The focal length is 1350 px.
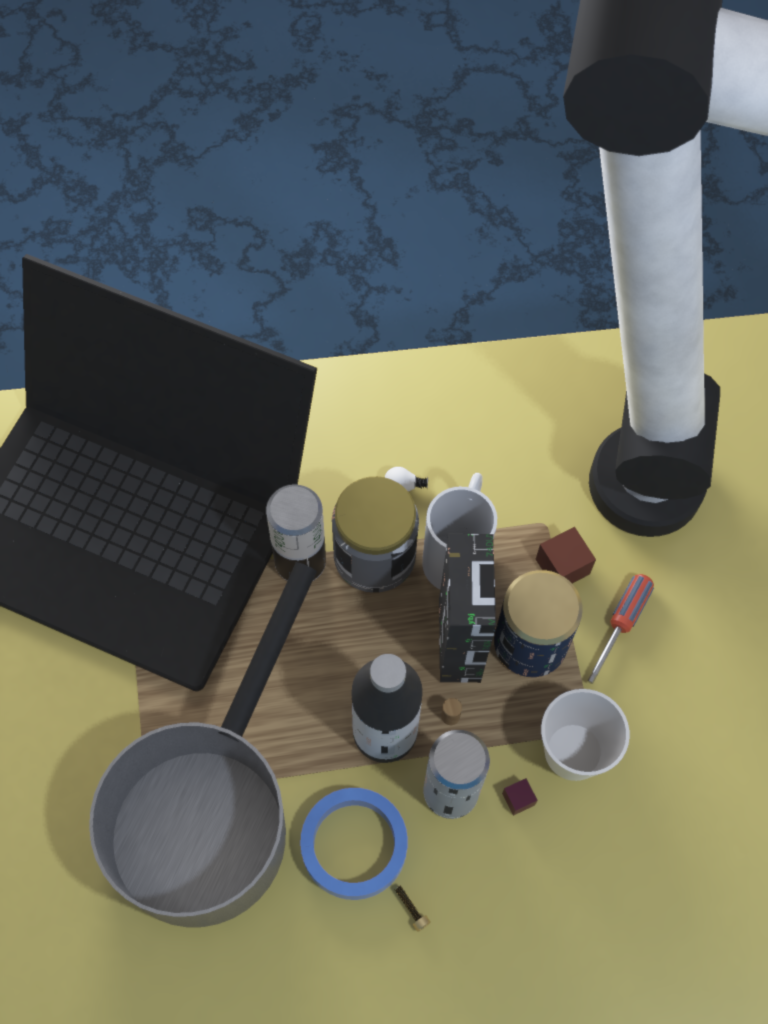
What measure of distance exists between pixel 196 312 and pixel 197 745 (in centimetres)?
115.3

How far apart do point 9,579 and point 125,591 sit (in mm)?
119

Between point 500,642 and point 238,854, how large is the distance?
1.048 feet

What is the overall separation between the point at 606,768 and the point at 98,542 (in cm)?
55.6

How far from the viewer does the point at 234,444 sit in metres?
1.365

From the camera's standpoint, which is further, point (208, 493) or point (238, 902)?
point (208, 493)

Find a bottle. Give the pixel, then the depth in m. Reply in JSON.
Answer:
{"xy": [386, 708], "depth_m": 1.167}

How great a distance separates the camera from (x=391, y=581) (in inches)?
53.24

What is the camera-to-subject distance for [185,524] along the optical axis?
1.392m

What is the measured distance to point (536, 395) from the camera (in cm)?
147.5

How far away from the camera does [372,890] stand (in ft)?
4.050

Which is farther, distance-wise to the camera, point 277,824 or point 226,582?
point 226,582

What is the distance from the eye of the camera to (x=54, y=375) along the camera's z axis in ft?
4.594

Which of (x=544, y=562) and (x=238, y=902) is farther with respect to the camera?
(x=544, y=562)

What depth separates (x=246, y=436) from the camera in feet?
4.434

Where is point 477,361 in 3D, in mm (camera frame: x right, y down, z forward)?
(103, -166, 1491)

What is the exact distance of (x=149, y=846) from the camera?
1267 mm

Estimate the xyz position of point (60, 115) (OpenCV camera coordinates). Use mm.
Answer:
(-586, -718, 2445)
